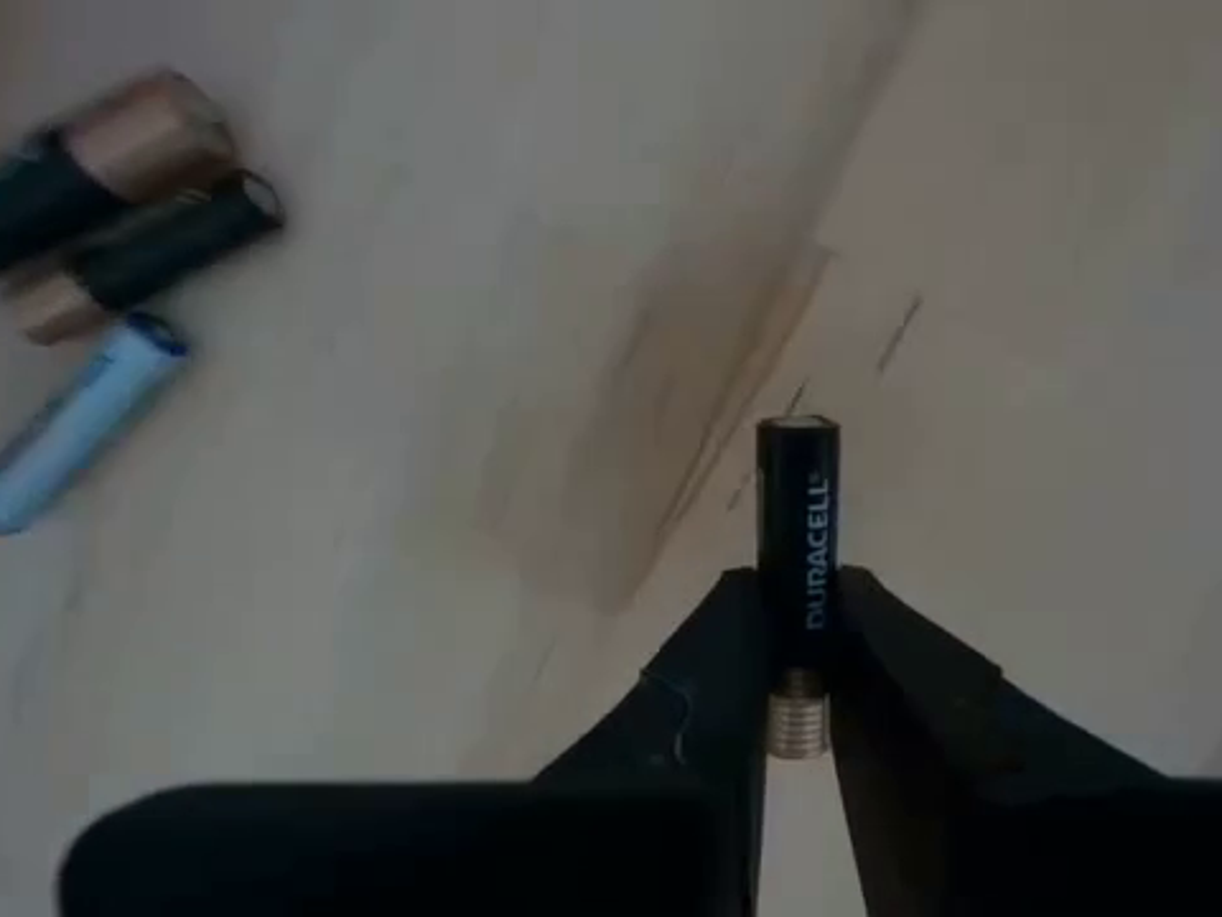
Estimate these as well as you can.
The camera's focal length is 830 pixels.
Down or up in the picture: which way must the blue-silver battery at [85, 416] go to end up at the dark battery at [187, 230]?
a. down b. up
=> b
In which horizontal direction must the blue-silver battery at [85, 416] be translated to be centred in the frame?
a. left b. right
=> b
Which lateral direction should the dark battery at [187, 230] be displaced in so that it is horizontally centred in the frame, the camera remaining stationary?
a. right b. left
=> a
